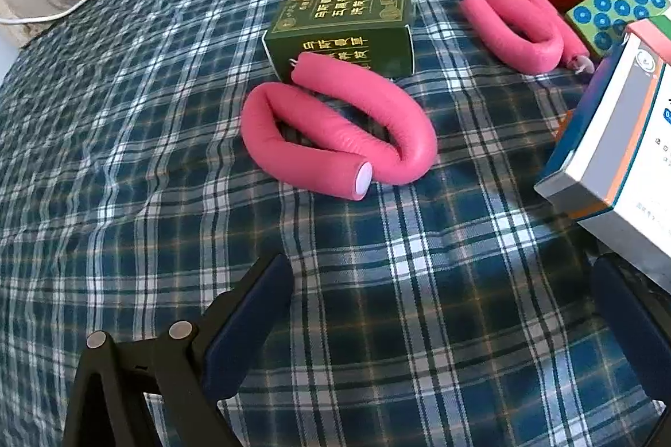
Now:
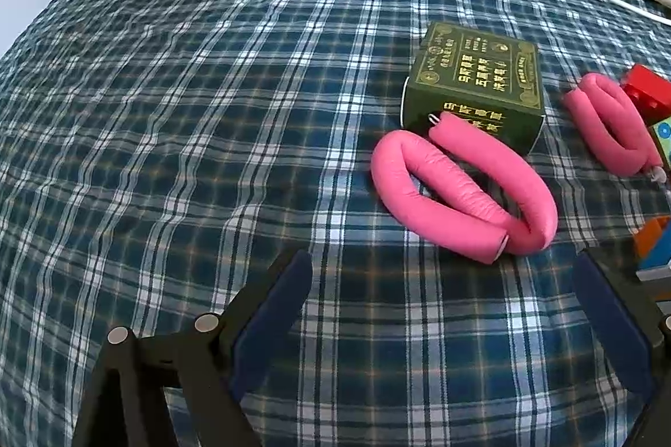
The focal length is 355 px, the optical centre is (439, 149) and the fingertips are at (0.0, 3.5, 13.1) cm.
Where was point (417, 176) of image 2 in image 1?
[286, 123]
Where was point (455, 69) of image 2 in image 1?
[313, 8]
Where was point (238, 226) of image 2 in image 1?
[146, 214]
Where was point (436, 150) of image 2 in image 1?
[301, 92]
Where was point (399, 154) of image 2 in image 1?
[263, 105]
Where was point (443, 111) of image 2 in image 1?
[302, 52]
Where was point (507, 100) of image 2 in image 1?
[364, 22]
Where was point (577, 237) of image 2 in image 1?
[478, 153]
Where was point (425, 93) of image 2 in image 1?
[282, 40]
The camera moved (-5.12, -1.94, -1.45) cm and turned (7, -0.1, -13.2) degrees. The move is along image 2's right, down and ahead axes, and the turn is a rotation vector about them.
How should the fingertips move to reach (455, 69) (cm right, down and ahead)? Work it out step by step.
In image 1: (313, 8)
Lens distortion: too large to triangulate
Depth ≈ 16.8 cm
Right of the camera = (x - centre x) · depth / focal length = (455 - 439) · 16.8 / 355 = 0.8 cm
Down from the camera = (y - centre y) · depth / focal length = (69 - 149) · 16.8 / 355 = -3.8 cm
From the fingertips = (right, down, depth) - fingertips = (0.8, -3.8, 16.8) - (0.0, 3.5, 13.1) = (0.8, -7.3, 3.7) cm
Between the fingers? no
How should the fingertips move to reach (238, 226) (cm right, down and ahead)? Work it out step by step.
In image 1: (146, 214)
Lens distortion: too large to triangulate
Depth ≈ 12.8 cm
Right of the camera ≈ -8.4 cm
Down from the camera ≈ 3.2 cm
From the fingertips = (right, down, depth) - fingertips = (-8.4, 3.2, 12.8) - (0.0, 3.5, 13.1) = (-8.4, -0.3, -0.3) cm
Between the fingers? no
